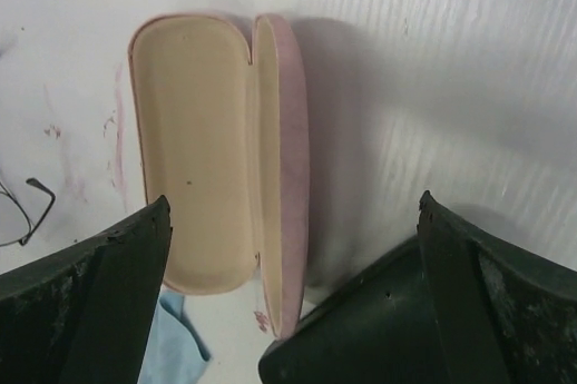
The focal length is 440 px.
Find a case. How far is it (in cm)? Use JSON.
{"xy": [221, 105], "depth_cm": 23.7}
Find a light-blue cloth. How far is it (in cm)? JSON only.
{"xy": [176, 358], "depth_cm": 33.4}
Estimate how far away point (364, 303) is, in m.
0.20
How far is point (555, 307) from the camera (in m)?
0.07
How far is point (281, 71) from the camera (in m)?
0.17
